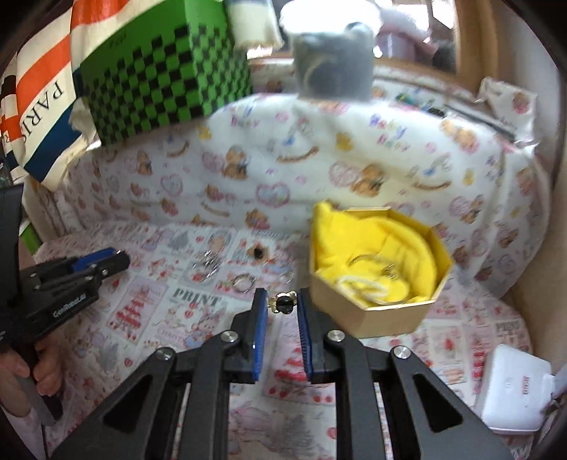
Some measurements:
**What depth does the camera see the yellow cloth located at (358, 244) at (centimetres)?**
~19.4 cm

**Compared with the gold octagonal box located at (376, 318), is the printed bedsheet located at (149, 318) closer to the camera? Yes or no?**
no

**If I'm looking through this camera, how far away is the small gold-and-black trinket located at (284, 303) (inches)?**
~4.8 in

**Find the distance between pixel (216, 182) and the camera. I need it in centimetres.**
~22.6 cm

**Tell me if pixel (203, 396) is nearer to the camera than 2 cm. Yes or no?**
no

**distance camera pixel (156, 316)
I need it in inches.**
~6.8 in

